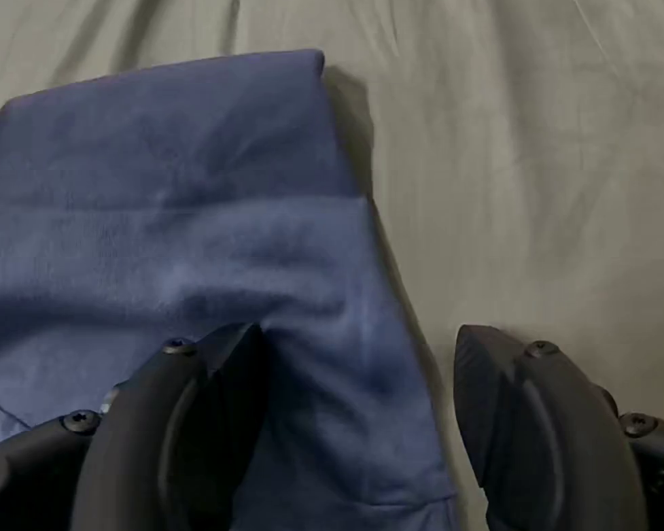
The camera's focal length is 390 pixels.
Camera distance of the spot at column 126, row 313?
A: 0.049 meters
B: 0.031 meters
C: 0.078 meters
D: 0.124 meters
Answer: D
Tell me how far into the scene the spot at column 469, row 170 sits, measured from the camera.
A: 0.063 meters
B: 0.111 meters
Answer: B
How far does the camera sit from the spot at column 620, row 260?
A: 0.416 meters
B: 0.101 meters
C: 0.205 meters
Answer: B
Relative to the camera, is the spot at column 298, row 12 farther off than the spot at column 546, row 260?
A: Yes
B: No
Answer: A
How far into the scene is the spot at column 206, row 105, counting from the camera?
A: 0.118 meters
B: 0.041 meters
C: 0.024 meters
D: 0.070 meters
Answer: A
